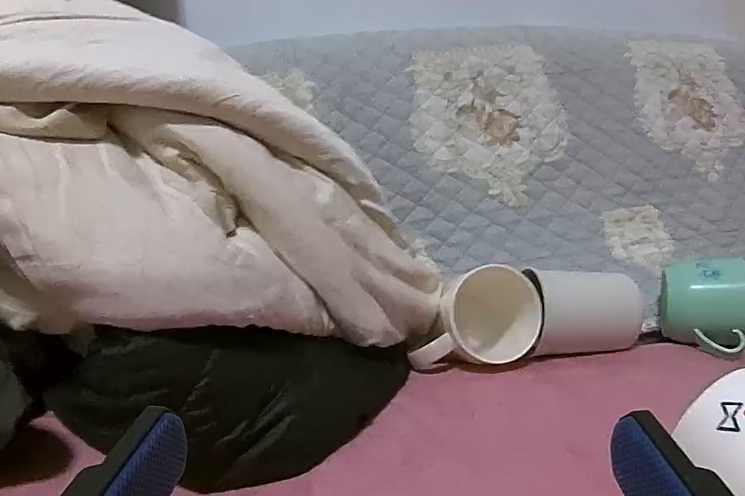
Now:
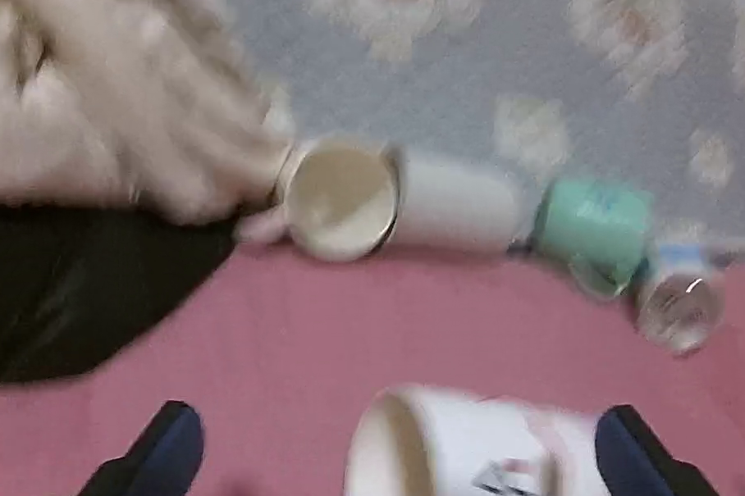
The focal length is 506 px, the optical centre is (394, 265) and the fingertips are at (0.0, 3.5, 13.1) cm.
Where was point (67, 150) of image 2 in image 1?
[277, 287]
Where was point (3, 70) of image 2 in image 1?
[216, 225]
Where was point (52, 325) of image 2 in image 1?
[274, 429]
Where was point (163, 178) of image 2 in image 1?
[352, 310]
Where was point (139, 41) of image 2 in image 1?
[316, 202]
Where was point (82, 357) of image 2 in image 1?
[301, 458]
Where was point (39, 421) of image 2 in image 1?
out of view
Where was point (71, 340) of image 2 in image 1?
[289, 441]
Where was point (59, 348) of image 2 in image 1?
[279, 449]
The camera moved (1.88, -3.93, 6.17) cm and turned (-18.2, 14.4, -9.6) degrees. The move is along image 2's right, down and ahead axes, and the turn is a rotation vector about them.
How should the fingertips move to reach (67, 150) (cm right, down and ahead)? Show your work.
In image 1: (277, 287)
Lens distortion: too large to triangulate
Depth ≈ 19.5 cm
Right of the camera ≈ -15.2 cm
Down from the camera ≈ -5.3 cm
Offset = (right, down, depth) - fingertips = (-15.2, -5.3, 19.5) - (0.0, 3.5, 13.1) = (-15.2, -8.8, 6.4) cm
If I closed now, would that point be between the fingertips? no
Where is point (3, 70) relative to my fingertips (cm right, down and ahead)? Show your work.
In image 1: (216, 225)
Lens distortion: too large to triangulate
Depth ≈ 16.2 cm
Right of the camera ≈ -17.4 cm
Down from the camera ≈ -8.6 cm
Offset = (right, down, depth) - fingertips = (-17.4, -8.6, 16.2) - (0.0, 3.5, 13.1) = (-17.4, -12.1, 3.1) cm
If I closed now, would that point be between the fingertips? no
